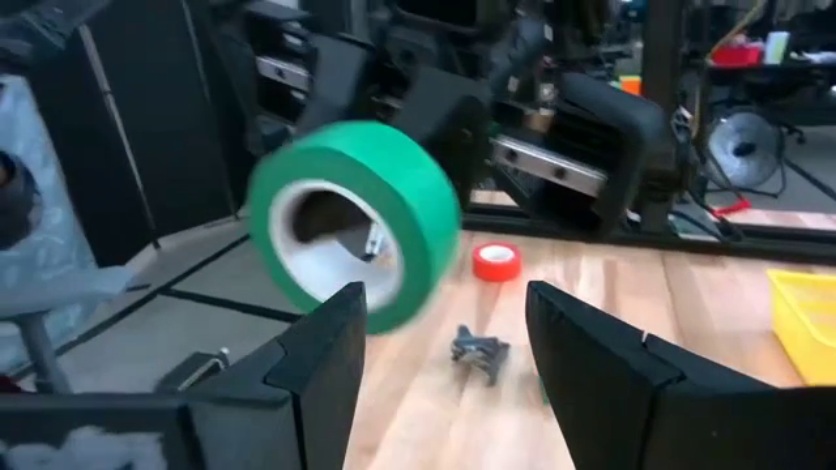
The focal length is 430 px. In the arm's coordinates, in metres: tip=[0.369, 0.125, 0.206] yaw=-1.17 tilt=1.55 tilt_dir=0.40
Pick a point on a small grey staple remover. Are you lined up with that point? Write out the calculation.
Small grey staple remover: pixel (480, 351)
Going straight down, the gripper lands: below the picture
Error right in the picture ≈ 0.031 m
Error up in the picture ≈ 0.229 m
Picture right, in the arm's axes = (cos(yaw), sin(yaw)) = (cos(-1.17), sin(-1.17)) = (0.390, -0.921)
Picture up, in the arm's axes = (-sin(yaw), cos(yaw)) = (0.921, 0.390)
Move = error right × picture right + error up × picture up = 0.031 × (0.390, -0.921) + 0.229 × (0.921, 0.390) = (0.223, 0.061) m
Target = tip + move = (0.369, 0.125) + (0.223, 0.061) = (0.592, 0.186) m
Distance to move = √(0.223² + 0.061²) = 0.231 m
Lined up (within 0.02 m)? 0.231 ≥ 0.02, so no
